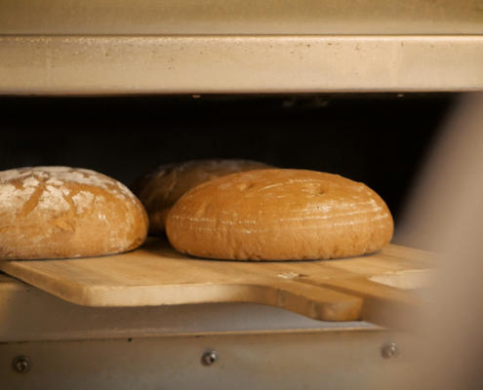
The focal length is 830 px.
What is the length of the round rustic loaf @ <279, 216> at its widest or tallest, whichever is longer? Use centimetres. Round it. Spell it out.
Twenty-five centimetres
